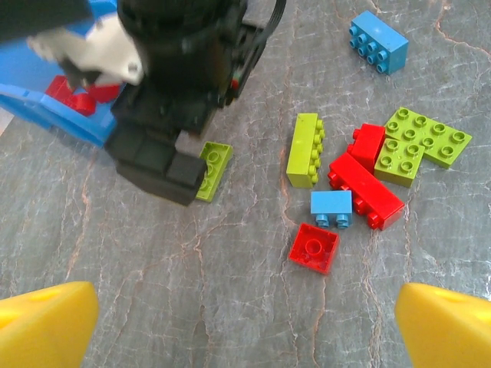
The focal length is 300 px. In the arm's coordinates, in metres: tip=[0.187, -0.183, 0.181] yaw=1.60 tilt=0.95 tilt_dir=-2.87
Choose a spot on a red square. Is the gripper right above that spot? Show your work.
Red square: at (314, 247)
Spot straight below the gripper: (316, 318)
Error right in the picture ≈ 0.007 m
Error up in the picture ≈ 0.054 m
Picture right, in the arm's axes = (cos(yaw), sin(yaw)) = (cos(1.60), sin(1.60)) = (-0.029, 1.000)
Picture up, in the arm's axes = (-sin(yaw), cos(yaw)) = (-1.000, -0.029)
Move = error right × picture right + error up × picture up = 0.007 × (-0.029, 1.000) + 0.054 × (-1.000, -0.029) = (-0.054, 0.005) m
New position = tip + move = (0.187, -0.183) + (-0.054, 0.005) = (0.133, -0.178) m
Length of the move = √((-0.054)² + 0.005²) = 0.054 m
Lined up (within 0.02 m)? 0.054 ≥ 0.02, so no
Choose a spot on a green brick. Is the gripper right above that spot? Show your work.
Green brick: at (443, 142)
Spot straight below the gripper: (316, 318)
Error right in the picture ≈ 0.122 m
Error up in the picture ≈ 0.134 m
Picture right, in the arm's axes = (cos(yaw), sin(yaw)) = (cos(1.60), sin(1.60)) = (-0.029, 1.000)
Picture up, in the arm's axes = (-sin(yaw), cos(yaw)) = (-1.000, -0.029)
Move = error right × picture right + error up × picture up = 0.122 × (-0.029, 1.000) + 0.134 × (-1.000, -0.029) = (-0.138, 0.118) m
New position = tip + move = (0.187, -0.183) + (-0.138, 0.118) = (0.049, -0.065) m
Length of the move = √((-0.138)² + 0.118²) = 0.182 m
Lined up (within 0.02 m)? 0.182 ≥ 0.02, so no
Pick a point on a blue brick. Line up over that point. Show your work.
Blue brick: at (376, 41)
Spot straight below the gripper: (316, 318)
Error right in the picture ≈ 0.088 m
Error up in the picture ≈ 0.244 m
Picture right, in the arm's axes = (cos(yaw), sin(yaw)) = (cos(1.60), sin(1.60)) = (-0.029, 1.000)
Picture up, in the arm's axes = (-sin(yaw), cos(yaw)) = (-1.000, -0.029)
Move = error right × picture right + error up × picture up = 0.088 × (-0.029, 1.000) + 0.244 × (-1.000, -0.029) = (-0.247, 0.081) m
New position = tip + move = (0.187, -0.183) + (-0.247, 0.081) = (-0.060, -0.102) m
Length of the move = √((-0.247)² + 0.081²) = 0.260 m
Lined up before the move (within 0.02 m)? 0.260 ≥ 0.02, so no
